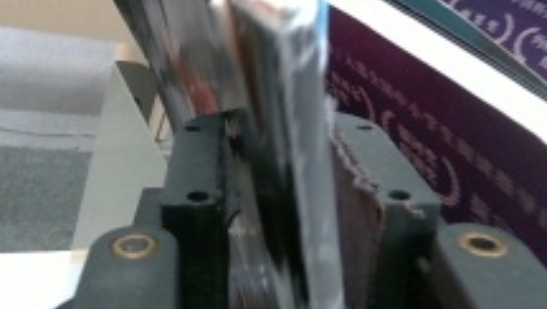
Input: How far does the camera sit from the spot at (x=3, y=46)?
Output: Roughly 192.6 centimeters
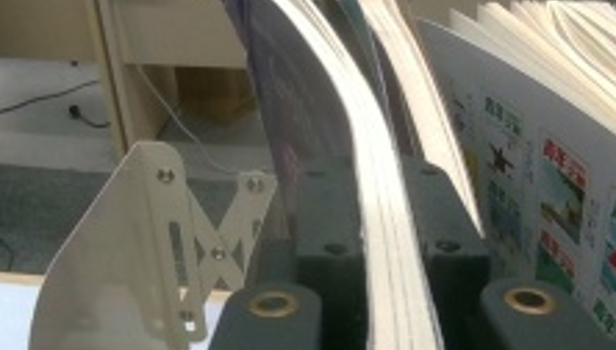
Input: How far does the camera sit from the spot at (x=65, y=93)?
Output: Roughly 222.3 centimeters
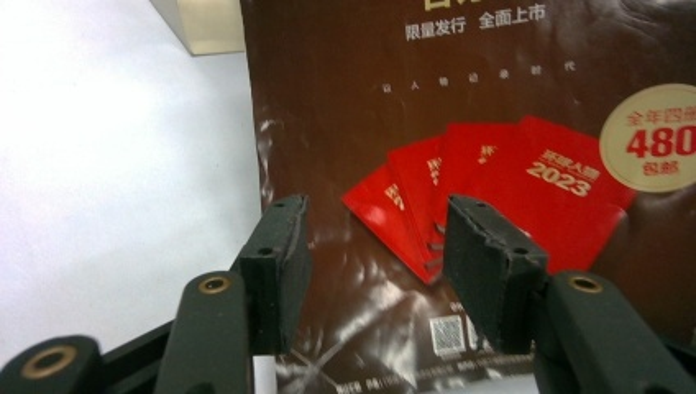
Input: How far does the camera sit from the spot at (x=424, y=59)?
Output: Roughly 16.5 centimeters
